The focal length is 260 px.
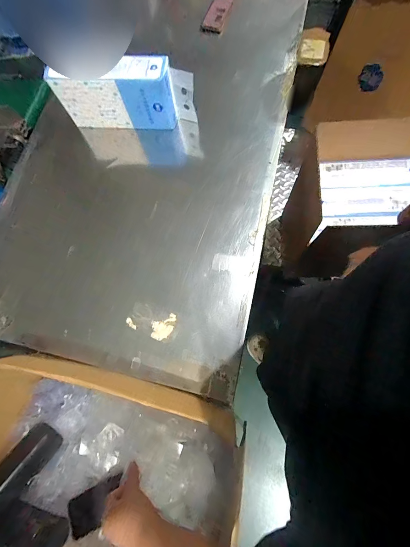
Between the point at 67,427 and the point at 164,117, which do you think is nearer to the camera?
the point at 67,427

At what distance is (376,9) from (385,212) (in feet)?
1.948

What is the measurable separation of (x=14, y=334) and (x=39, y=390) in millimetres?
166

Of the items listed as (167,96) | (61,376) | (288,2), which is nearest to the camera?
(61,376)

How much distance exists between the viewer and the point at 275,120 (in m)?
0.771

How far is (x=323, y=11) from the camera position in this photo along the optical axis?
58.92 inches

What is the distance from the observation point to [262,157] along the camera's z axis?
73.5 centimetres

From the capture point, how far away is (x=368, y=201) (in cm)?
70.4

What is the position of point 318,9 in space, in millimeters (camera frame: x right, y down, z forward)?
(654, -1514, 1483)

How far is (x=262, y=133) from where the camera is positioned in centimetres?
77.5

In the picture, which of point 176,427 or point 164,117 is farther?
point 164,117

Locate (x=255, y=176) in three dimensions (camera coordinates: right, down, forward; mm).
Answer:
(142, -273, 729)

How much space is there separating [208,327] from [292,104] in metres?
1.678

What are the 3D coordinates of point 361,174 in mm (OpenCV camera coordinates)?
(441, -281, 731)

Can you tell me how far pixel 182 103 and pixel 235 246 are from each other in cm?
44.3

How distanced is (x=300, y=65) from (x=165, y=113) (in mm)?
1204

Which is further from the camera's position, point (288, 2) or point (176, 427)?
point (288, 2)

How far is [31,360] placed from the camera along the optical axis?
576 millimetres

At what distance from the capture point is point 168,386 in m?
0.594

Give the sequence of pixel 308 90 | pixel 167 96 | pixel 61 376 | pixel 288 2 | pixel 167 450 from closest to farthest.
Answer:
pixel 61 376, pixel 167 450, pixel 167 96, pixel 288 2, pixel 308 90

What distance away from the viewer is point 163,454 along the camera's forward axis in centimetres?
61.9

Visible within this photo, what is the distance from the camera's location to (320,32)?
60.04 inches

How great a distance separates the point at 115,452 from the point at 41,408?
23.7cm
